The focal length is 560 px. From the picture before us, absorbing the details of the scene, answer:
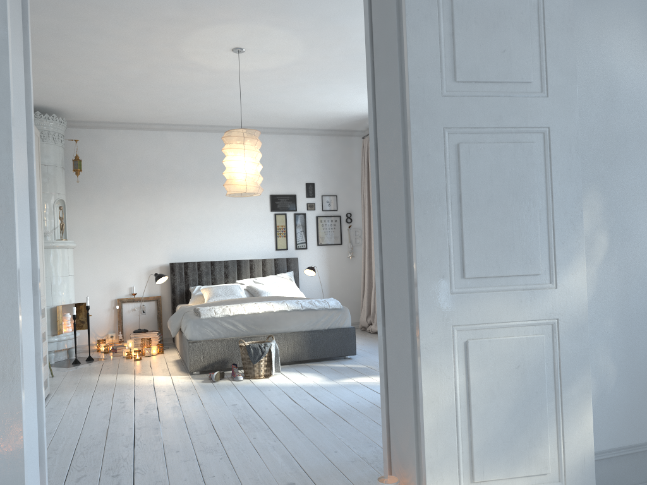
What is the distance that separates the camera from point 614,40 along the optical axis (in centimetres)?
241

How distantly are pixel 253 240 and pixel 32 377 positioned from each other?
18.9 feet

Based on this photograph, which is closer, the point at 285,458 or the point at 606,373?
the point at 606,373

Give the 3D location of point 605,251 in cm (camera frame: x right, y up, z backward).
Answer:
(119, 0, -237)

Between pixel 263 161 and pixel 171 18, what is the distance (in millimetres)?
3586

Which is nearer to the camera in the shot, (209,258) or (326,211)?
(209,258)

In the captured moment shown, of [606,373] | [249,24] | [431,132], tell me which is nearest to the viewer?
[431,132]

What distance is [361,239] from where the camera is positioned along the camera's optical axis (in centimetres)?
803

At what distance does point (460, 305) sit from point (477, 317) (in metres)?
0.08

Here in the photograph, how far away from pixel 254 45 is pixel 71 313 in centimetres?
381

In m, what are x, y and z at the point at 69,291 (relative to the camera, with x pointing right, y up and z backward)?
(-2.85, -0.43, -6.29)

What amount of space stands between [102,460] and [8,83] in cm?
215

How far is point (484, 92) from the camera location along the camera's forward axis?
206 centimetres

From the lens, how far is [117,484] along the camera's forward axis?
2662 millimetres

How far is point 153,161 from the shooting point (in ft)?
23.5

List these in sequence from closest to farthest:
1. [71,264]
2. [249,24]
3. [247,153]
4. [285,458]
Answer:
[285,458] < [249,24] < [247,153] < [71,264]

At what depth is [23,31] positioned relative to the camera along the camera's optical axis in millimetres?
1929

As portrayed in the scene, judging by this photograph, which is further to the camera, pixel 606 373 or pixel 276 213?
pixel 276 213

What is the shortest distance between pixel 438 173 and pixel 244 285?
5.26m

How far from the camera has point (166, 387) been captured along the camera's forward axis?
15.4 ft

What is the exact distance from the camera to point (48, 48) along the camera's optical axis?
14.9 ft

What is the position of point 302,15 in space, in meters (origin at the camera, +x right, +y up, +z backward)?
(-0.15, 1.75, -4.12)

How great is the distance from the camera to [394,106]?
2.13 m
